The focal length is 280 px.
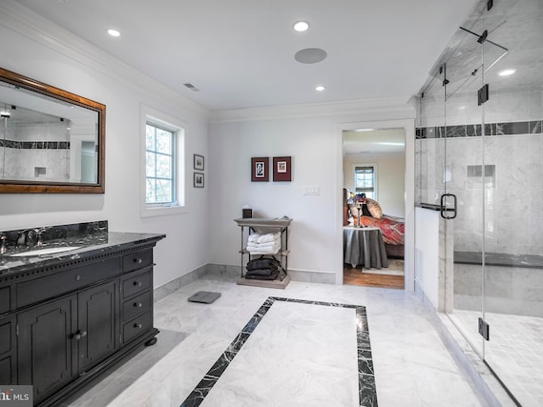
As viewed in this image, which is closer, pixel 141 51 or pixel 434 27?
pixel 434 27

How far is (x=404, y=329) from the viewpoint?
8.40 ft

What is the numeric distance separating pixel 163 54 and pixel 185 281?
2.68 meters

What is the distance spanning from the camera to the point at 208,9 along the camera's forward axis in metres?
1.87

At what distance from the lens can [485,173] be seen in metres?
2.23

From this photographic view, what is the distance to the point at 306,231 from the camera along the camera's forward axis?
3964 millimetres

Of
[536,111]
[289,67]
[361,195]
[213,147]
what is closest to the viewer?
[536,111]

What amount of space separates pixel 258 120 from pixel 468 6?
273 cm

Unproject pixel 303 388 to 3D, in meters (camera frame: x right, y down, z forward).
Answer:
(0.20, 1.16, 1.76)

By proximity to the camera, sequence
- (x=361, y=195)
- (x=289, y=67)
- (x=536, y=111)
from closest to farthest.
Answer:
(x=536, y=111) → (x=289, y=67) → (x=361, y=195)

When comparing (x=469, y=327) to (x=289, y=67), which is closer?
(x=469, y=327)

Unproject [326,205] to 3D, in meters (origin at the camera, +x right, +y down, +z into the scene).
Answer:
(0.76, 0.03, 3.86)

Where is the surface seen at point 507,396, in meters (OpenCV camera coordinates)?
(1.34, 1.09, 1.59)

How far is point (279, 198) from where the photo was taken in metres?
4.07

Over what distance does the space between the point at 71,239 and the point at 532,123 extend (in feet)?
11.0

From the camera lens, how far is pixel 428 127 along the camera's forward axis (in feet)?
10.8

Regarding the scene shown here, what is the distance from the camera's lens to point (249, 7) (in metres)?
1.86

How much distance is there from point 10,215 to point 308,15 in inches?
94.1

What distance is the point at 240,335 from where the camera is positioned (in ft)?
7.90

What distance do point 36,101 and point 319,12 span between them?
6.76 feet

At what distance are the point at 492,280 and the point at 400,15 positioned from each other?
2111mm

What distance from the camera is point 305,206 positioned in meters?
3.96

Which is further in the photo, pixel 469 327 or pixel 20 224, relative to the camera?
pixel 469 327
